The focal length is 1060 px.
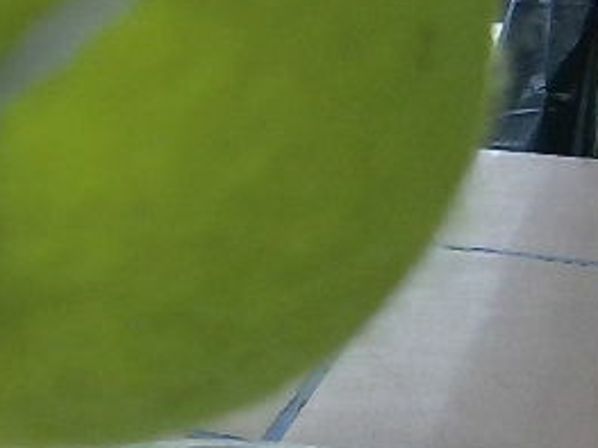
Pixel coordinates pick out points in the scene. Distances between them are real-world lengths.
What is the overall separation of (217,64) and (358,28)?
0.043 feet

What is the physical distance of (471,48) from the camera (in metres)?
0.093

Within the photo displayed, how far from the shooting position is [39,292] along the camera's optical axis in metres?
0.077

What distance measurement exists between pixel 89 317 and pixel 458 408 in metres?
0.573

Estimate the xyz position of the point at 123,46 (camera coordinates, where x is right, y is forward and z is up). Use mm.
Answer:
(-12, 72, 12)

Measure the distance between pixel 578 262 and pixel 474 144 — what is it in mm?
833

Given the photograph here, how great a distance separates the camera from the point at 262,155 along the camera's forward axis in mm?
80

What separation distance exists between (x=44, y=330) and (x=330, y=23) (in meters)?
0.032

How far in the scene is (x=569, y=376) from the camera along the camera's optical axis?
2.244ft

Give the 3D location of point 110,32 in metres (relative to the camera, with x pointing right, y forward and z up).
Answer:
(-0.013, 0.071, 0.013)

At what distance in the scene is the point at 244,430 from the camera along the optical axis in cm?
59.0

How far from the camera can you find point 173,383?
0.086 metres

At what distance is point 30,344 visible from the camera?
3.17 inches

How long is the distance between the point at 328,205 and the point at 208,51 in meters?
0.018

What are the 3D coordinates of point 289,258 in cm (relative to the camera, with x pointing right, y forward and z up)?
(-0.1, 8.5, -0.3)

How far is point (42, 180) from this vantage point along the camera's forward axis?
0.073 m

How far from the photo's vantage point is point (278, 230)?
8.3 cm

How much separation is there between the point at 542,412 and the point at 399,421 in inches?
3.34
